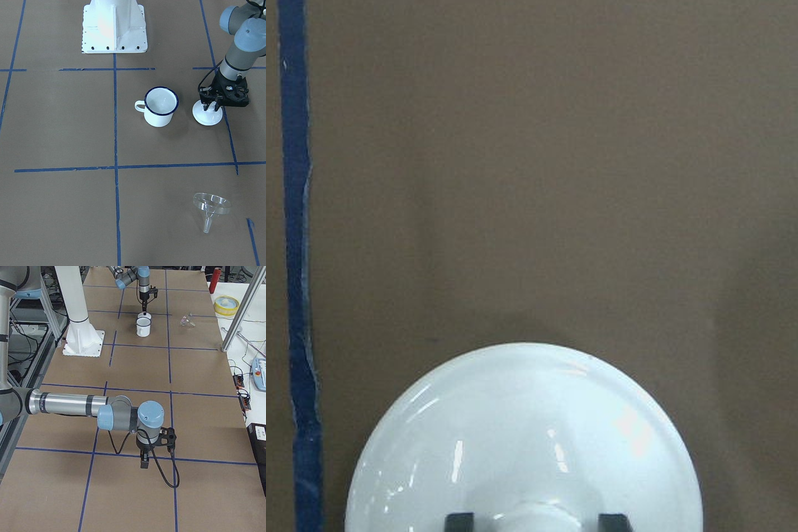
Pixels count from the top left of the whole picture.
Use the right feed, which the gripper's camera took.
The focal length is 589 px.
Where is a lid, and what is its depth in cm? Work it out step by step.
Position in the image: (520, 443)
Edges: (369, 437), (681, 437)
Size in pixels = 681 − 369 = 312 px
Actual size ≈ 10.1 cm
Distance = focal length × actual size ÷ size in pixels = 589 × 10.1 ÷ 312 = 19.1 cm
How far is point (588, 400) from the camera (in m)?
0.188
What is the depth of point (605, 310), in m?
0.199
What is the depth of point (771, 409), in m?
0.199
